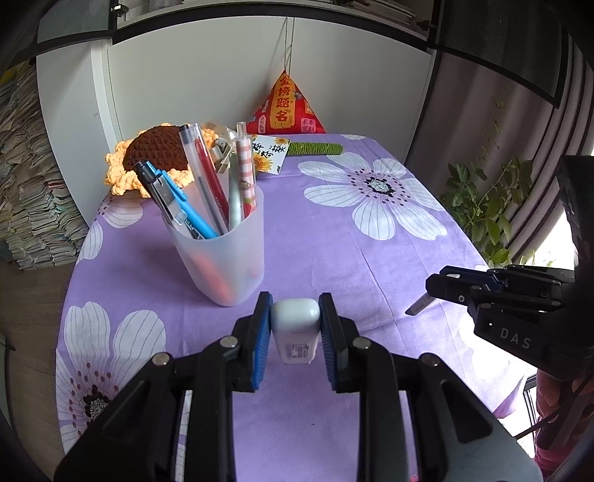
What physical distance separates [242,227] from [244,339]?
0.255ft

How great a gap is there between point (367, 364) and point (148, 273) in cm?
23.5

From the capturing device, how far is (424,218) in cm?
31.3

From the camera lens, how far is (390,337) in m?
0.189

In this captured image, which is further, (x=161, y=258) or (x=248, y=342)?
(x=161, y=258)

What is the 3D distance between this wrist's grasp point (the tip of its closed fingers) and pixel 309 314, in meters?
0.028

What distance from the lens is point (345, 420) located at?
13.7 cm

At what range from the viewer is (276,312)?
0.106 m

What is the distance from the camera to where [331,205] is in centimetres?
30.9

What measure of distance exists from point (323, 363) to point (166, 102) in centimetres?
68.7

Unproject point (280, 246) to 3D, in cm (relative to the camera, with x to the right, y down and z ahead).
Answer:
(-2.0, 0.4, 25.3)

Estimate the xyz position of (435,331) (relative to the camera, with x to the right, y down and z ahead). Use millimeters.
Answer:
(142, 92, 192)

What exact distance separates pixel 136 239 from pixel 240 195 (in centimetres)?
18.1

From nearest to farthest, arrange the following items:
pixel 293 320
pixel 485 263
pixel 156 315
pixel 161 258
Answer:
pixel 293 320 → pixel 156 315 → pixel 161 258 → pixel 485 263

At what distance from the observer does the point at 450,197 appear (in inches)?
19.91

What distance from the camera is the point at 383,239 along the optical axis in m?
0.275

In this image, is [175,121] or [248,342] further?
[175,121]

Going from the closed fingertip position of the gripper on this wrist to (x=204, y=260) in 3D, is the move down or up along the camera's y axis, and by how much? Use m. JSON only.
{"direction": "up", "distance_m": 0.022}

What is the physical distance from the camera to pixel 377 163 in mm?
410

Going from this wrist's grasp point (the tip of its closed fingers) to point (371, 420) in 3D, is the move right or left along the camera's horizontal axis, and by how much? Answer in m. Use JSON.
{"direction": "right", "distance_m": 0.019}

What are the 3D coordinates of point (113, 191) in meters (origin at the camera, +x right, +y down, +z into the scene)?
(-0.251, -0.069, 0.227)

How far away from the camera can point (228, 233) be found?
0.133m

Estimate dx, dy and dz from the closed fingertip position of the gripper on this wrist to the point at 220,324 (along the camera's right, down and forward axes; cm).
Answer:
(-6.9, 3.8, 5.4)

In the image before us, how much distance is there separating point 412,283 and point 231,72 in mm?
634

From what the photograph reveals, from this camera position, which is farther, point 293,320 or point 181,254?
point 181,254

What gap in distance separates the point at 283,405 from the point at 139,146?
1.207 ft

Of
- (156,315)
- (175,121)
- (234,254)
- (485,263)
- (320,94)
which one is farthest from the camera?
(320,94)
